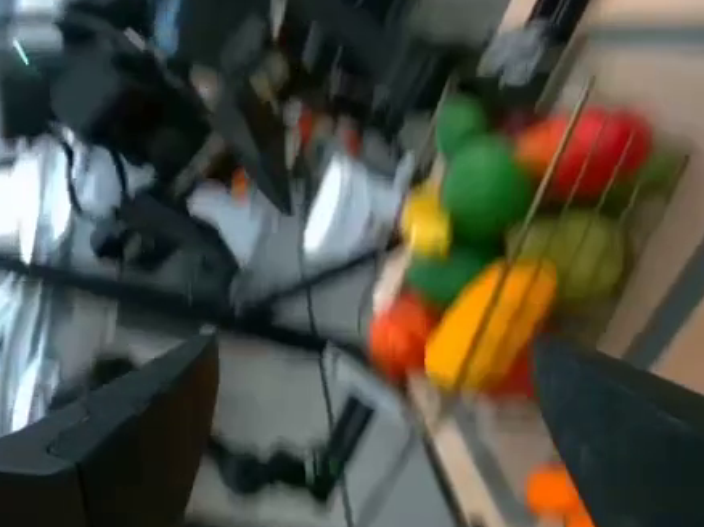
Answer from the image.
If the fruit at <608, 143> stays put and the produce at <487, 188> is nudged so they separate, which way is the produce nudged, left or right, as the camera sees it?
=> left
Suppose the image were accidentally flipped left-to-right. On which side of centre would the produce then be, left or right?
=> left
